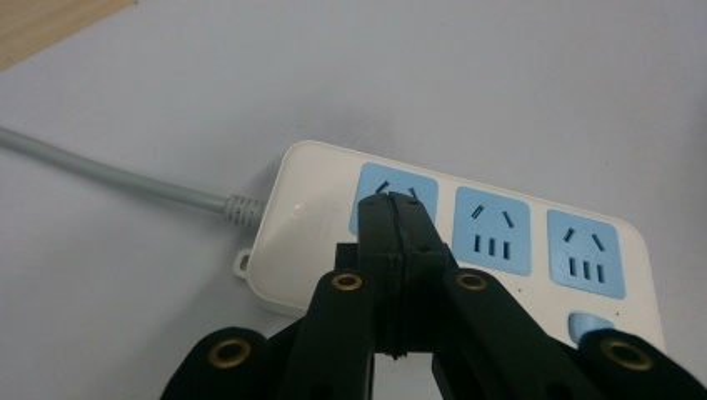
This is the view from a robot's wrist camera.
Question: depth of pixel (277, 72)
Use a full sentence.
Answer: From the viewpoint of this photo, pixel (277, 72) is 20.8 cm away.

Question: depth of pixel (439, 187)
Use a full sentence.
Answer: From the viewpoint of this photo, pixel (439, 187) is 15.6 cm away.

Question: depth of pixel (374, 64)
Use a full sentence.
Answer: From the viewpoint of this photo, pixel (374, 64) is 22.2 cm away.

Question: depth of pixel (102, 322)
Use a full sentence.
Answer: From the viewpoint of this photo, pixel (102, 322) is 14.1 cm away.

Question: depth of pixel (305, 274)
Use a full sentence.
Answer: From the viewpoint of this photo, pixel (305, 274) is 13.3 cm away.

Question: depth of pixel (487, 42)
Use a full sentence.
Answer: From the viewpoint of this photo, pixel (487, 42) is 24.6 cm away.

